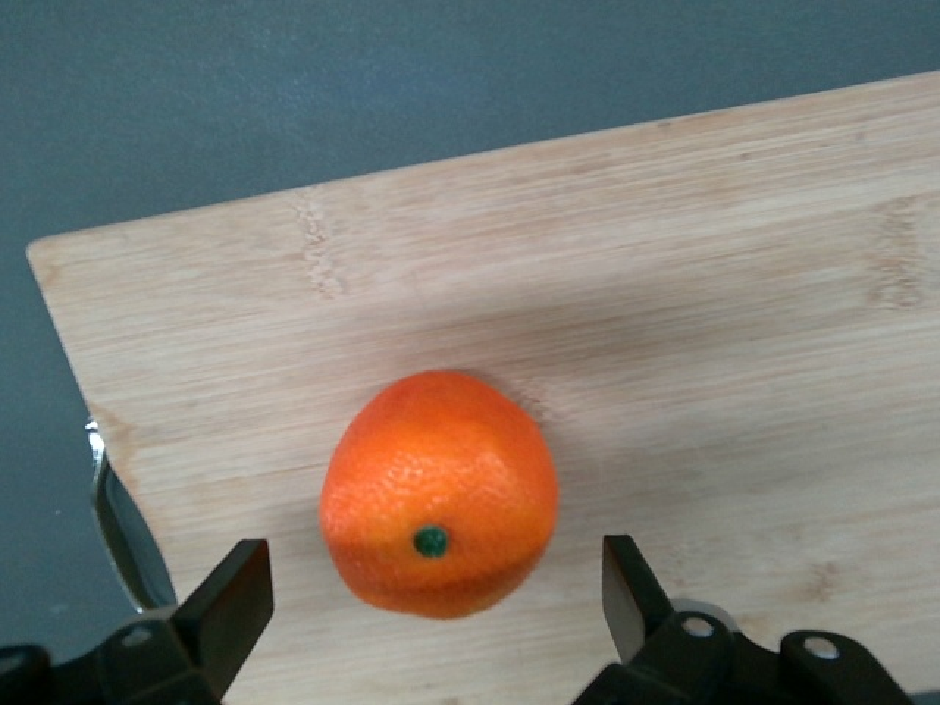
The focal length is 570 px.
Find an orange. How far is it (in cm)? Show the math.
Position in the image: (438, 498)
Opposite edges: (386, 607), (495, 389)
Size in pixels = sqrt((495 - 386)**2 + (607 - 389)**2) = 244 px
Real size ~ 6.9 cm
Depth = focal length * real size / size in pixels = 570 * 6.9 / 244 = 16.1 cm
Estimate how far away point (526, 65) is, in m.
0.177
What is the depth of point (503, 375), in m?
0.192
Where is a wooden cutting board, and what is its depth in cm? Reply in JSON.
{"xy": [702, 293], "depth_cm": 18.5}
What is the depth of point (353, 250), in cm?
18.0
